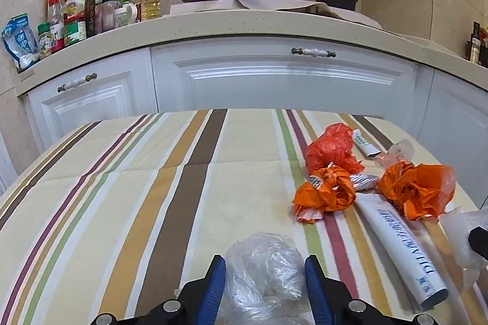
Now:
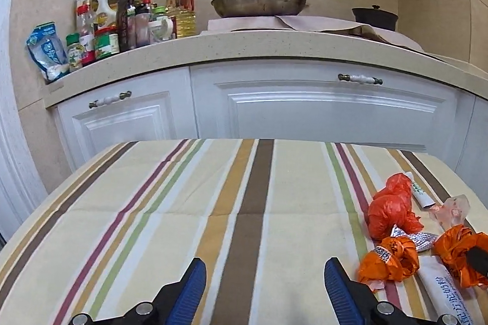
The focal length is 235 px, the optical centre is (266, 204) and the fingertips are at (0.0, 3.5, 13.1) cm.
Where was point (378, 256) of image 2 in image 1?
[309, 184]
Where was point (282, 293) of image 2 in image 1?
[221, 226]
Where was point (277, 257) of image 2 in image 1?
[218, 196]
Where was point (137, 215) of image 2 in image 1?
[97, 176]
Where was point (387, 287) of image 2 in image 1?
[325, 218]
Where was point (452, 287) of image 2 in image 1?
[398, 221]
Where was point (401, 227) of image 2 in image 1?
[341, 169]
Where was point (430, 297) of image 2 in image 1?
[372, 228]
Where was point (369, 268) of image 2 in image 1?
[302, 196]
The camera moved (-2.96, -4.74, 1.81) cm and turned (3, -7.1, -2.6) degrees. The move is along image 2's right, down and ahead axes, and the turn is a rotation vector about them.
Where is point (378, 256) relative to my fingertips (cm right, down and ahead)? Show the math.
Match in image 1: (309, 184)
Lens distortion: too large to triangulate
Depth by eye ≈ 17.3 cm
Right of the camera ≈ 9.2 cm
Down from the camera ≈ 4.3 cm
Offset = (right, down, depth) - fingertips = (9.2, 4.3, 17.3) - (0.0, 3.5, 13.1) = (9.2, 0.8, 4.2) cm
Between the fingers? no
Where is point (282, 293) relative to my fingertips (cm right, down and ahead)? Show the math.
Match in image 1: (221, 226)
Lens distortion: too large to triangulate
Depth by eye ≈ 18.6 cm
Right of the camera ≈ 1.4 cm
Down from the camera ≈ 7.4 cm
Offset = (right, down, depth) - fingertips = (1.4, 7.4, 18.6) - (0.0, 3.5, 13.1) = (1.4, 3.9, 5.5) cm
Between the fingers? no
